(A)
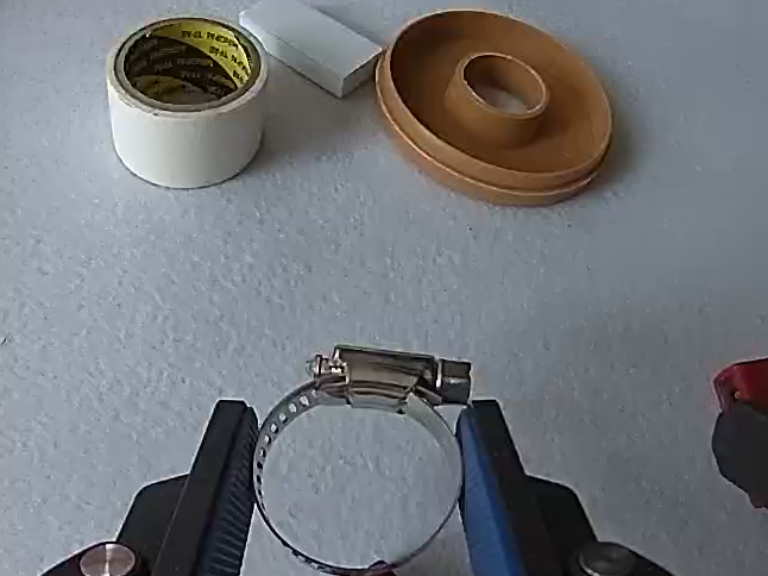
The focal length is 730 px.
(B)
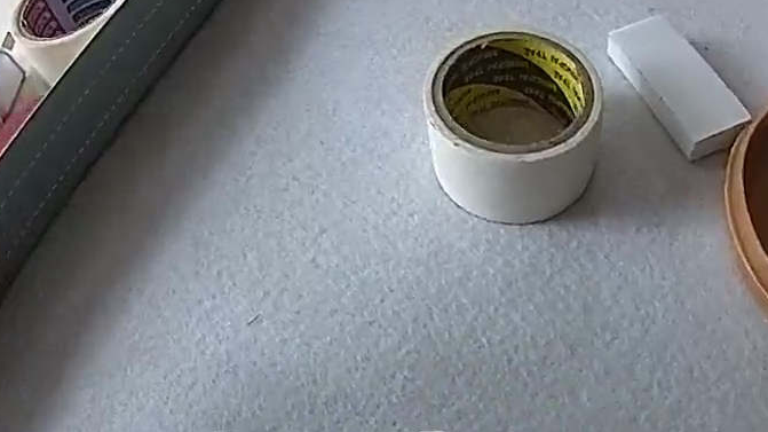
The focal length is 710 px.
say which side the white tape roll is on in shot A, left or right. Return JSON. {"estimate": "left"}
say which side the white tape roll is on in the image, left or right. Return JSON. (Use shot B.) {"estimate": "right"}
